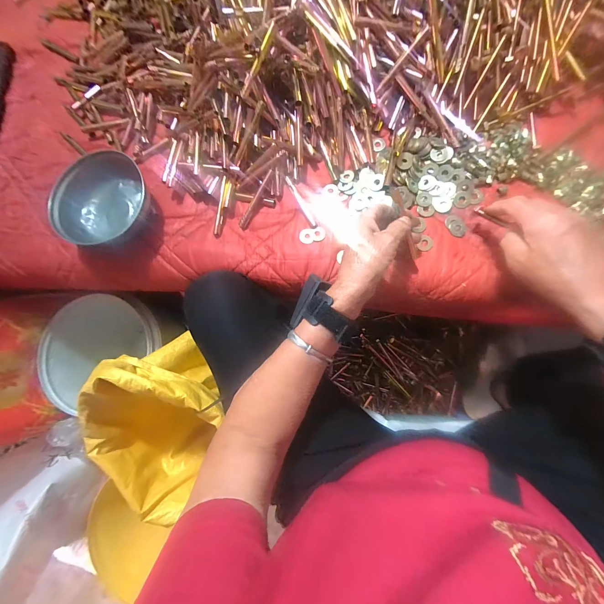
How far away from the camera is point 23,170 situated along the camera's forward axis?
46.8 cm

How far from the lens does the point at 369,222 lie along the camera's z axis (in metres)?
0.307

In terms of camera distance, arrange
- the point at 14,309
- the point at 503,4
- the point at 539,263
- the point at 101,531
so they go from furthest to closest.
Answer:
the point at 14,309, the point at 101,531, the point at 503,4, the point at 539,263

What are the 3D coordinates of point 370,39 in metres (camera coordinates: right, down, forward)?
(0.092, -0.352, 0.369)

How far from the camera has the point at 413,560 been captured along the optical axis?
0.201 meters

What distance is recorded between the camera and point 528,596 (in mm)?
171

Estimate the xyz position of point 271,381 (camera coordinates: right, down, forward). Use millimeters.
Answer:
(-33, 86, 297)

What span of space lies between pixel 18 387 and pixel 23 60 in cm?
63.9

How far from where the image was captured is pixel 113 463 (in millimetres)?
453

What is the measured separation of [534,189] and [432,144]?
0.147 meters

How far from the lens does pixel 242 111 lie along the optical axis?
386 mm

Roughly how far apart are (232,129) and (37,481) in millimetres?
898

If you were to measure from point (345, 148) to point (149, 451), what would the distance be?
643 millimetres

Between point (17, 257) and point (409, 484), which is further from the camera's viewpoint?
point (17, 257)

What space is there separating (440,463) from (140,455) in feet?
1.676

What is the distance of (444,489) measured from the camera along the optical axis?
0.274 m

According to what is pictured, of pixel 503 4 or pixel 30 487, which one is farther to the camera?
pixel 30 487

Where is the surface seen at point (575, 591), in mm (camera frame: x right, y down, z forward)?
(170, 179, 171)

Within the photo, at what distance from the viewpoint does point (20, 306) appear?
2.106 feet

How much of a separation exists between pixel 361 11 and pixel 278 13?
0.353 feet

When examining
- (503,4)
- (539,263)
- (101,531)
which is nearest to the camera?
(539,263)

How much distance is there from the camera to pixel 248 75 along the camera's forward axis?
0.353m

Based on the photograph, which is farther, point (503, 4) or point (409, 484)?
point (503, 4)
